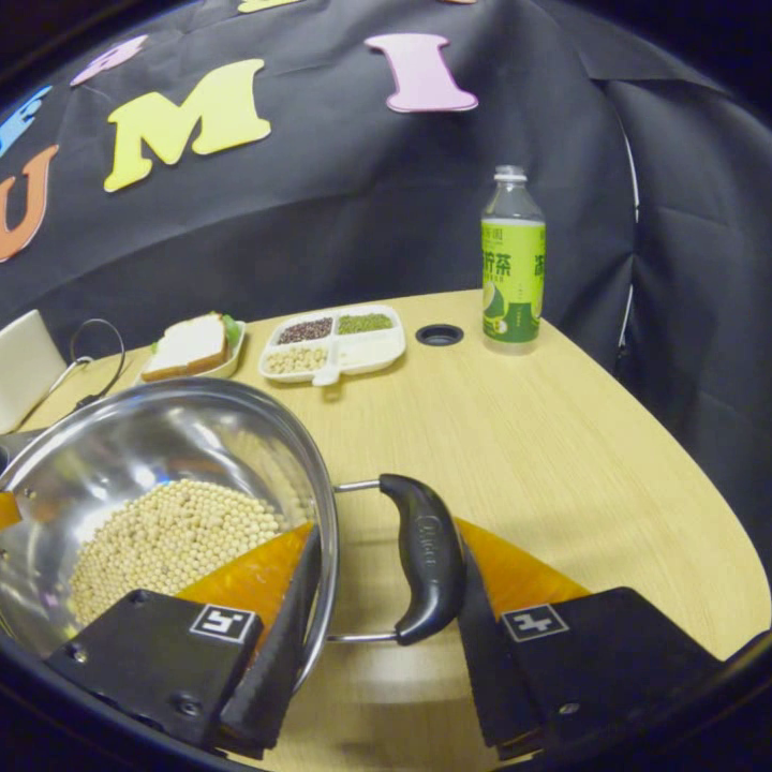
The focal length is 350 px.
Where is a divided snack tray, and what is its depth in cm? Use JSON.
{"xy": [335, 355], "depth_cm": 36.0}
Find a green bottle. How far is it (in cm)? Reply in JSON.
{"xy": [510, 221], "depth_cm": 25.2}
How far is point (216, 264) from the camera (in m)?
0.56
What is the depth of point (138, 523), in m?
0.19
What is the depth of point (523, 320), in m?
0.31
